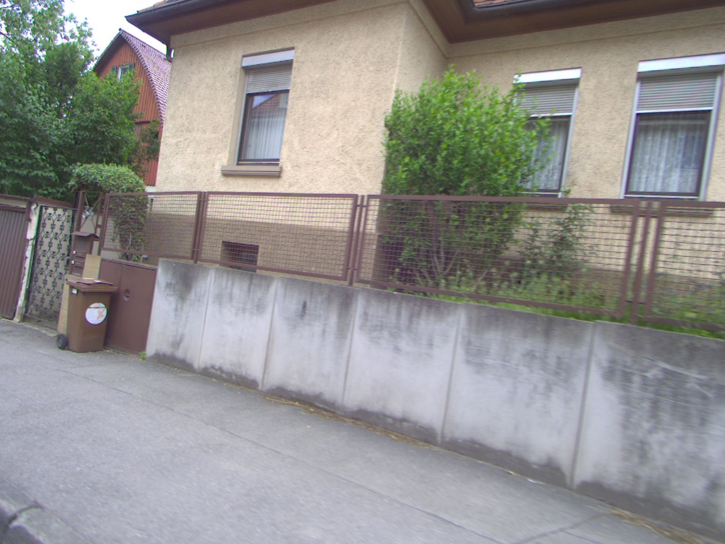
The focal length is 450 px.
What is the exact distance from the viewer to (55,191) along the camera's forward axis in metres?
9.65

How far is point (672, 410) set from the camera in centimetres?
304

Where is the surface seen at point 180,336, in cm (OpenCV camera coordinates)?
(-221, 75, 536)

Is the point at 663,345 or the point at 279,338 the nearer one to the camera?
the point at 663,345

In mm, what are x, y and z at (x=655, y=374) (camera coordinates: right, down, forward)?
(1998, 675, 3096)

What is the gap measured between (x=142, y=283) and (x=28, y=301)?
10.3 feet

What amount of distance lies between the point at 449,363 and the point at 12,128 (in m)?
10.4

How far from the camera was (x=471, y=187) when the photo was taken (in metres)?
4.93

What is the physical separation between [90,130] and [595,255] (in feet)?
34.8

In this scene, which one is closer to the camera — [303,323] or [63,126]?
[303,323]

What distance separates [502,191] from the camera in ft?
15.6

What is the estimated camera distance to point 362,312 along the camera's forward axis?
4206 mm

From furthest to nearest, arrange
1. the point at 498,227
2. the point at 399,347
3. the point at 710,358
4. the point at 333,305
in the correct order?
the point at 498,227 → the point at 333,305 → the point at 399,347 → the point at 710,358

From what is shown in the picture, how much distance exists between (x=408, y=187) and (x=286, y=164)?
7.05ft

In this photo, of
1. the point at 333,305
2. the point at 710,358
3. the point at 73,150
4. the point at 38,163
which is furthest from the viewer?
the point at 73,150

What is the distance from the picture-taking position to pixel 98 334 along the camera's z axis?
231 inches

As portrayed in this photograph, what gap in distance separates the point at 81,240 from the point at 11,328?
1.78 m

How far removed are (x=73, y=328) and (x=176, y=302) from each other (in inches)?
60.3

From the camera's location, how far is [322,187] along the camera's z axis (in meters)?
6.15

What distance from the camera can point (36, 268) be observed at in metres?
7.45

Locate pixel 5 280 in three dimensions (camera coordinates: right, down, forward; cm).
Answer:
(-631, 15, 772)

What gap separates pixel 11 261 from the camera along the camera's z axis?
7768 millimetres

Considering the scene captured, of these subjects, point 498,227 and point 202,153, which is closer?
point 498,227
